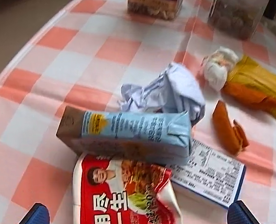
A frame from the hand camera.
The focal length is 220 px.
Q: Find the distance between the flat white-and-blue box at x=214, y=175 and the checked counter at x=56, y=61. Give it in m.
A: About 0.267 metres
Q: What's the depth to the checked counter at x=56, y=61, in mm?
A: About 314 millimetres
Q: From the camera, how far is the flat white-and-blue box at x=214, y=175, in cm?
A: About 20.9 centimetres
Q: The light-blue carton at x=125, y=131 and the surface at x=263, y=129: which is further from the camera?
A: The surface at x=263, y=129
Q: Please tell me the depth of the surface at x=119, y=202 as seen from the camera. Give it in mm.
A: About 171 millimetres
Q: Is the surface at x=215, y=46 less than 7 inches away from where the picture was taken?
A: Nope
